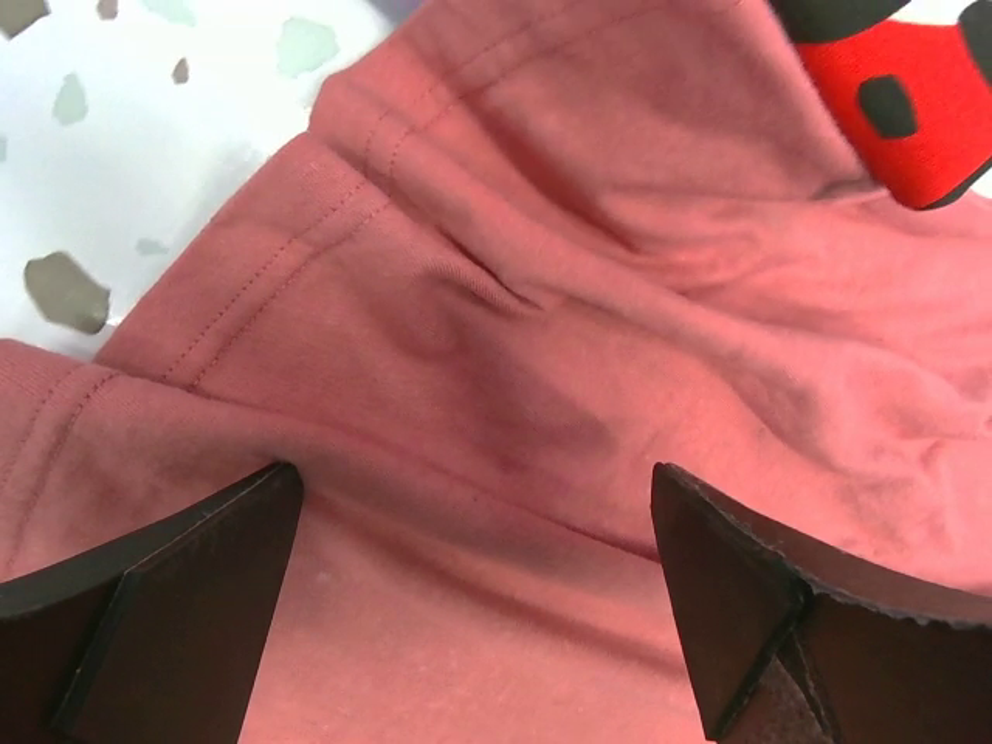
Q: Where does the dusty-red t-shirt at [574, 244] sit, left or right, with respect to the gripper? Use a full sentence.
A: With the gripper as reference, the dusty-red t-shirt at [574, 244] sits to the right.
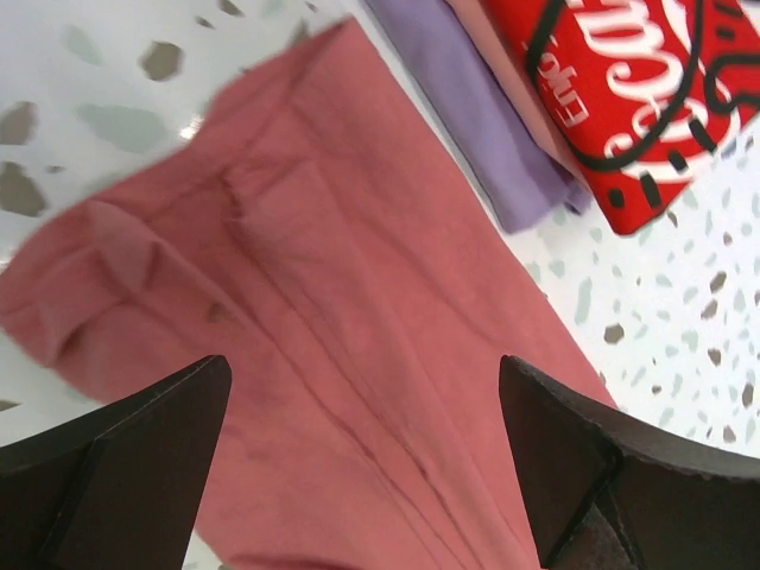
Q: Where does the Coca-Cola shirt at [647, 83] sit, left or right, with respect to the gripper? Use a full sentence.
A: With the gripper as reference, the Coca-Cola shirt at [647, 83] sits to the right.
